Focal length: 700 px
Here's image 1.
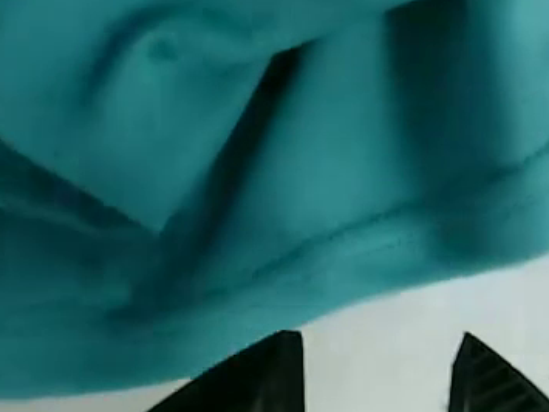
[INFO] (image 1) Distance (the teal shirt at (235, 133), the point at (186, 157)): 1.2 centimeters
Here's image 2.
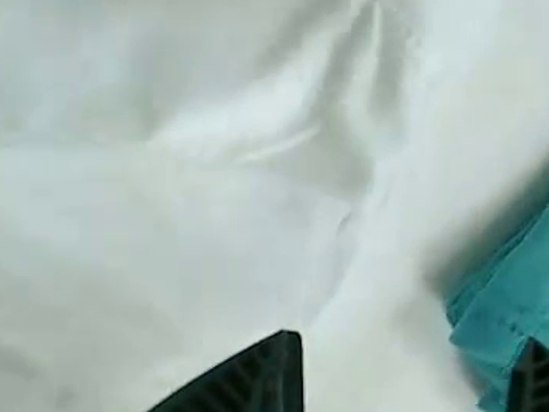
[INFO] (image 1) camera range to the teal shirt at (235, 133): 15.4 centimeters
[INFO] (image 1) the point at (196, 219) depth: 15.5 centimeters
